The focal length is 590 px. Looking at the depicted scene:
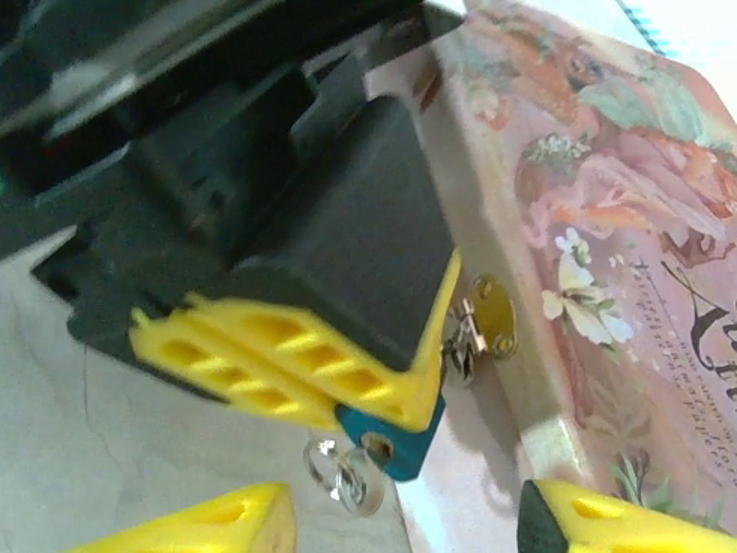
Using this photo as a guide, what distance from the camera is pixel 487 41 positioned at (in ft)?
0.635

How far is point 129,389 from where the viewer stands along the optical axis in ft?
0.575

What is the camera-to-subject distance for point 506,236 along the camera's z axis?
0.498 feet

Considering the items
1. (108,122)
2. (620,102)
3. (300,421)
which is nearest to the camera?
(108,122)

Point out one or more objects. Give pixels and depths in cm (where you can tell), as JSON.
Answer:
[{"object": "padlock", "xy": [404, 447], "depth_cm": 12.6}, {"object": "key", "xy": [335, 472]}]

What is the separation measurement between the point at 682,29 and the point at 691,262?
0.390 meters

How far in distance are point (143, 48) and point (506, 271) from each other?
0.106 m

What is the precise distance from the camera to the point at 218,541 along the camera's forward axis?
0.238ft

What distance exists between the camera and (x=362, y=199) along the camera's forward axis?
99mm

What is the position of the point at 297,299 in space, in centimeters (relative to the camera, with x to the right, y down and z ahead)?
(-1.0, 0.3, 8.6)

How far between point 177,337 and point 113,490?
0.285 ft

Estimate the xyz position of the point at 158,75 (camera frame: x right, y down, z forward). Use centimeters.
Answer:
(-2.5, -2.4, 7.2)

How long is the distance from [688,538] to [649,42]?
1.770 feet

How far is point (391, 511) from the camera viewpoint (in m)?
0.192

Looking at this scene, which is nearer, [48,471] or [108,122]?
[108,122]

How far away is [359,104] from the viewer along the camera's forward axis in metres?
0.117

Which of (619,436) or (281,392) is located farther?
(619,436)

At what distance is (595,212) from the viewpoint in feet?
0.583
